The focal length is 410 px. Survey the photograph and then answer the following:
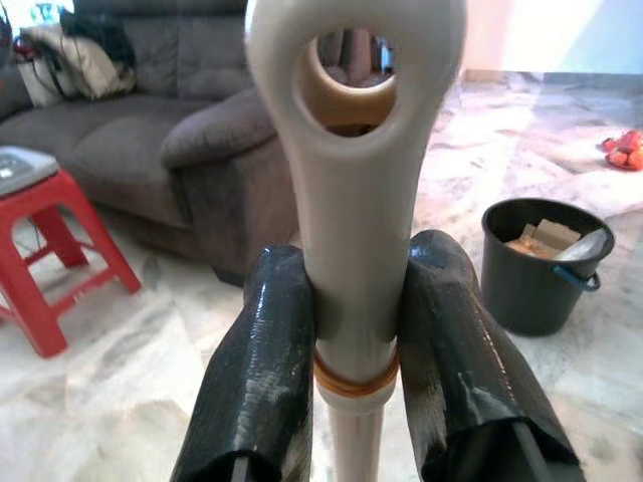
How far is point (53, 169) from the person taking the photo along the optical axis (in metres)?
1.084

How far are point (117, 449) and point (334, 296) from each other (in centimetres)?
102.3

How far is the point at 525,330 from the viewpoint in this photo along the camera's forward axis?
103.0 centimetres

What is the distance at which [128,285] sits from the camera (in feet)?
4.188

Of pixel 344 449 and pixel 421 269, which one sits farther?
pixel 344 449

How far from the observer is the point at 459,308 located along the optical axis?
2.67 inches

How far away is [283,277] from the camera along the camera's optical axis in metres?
0.081

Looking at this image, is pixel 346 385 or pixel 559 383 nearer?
pixel 346 385

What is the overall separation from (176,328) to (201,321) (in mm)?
70

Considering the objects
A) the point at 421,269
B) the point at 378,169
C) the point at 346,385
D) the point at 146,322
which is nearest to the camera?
the point at 378,169

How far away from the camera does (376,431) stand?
0.126 metres

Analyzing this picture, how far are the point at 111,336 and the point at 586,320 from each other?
1287 millimetres

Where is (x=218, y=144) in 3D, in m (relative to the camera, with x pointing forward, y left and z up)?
(0.932, 0.236, 0.216)

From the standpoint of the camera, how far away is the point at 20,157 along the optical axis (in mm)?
1124

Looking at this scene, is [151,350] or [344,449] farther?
[151,350]

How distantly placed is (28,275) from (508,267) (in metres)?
1.172

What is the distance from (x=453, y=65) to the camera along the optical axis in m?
0.061

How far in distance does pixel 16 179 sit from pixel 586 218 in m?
1.395

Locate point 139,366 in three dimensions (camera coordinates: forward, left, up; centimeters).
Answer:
(106.2, 47.5, -32.9)

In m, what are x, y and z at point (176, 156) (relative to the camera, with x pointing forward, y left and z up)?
(0.992, 0.353, 0.201)

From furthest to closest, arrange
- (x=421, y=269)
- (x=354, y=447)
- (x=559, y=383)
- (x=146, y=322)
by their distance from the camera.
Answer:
(x=146, y=322)
(x=559, y=383)
(x=354, y=447)
(x=421, y=269)

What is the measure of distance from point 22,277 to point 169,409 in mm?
492

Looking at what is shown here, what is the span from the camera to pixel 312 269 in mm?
80
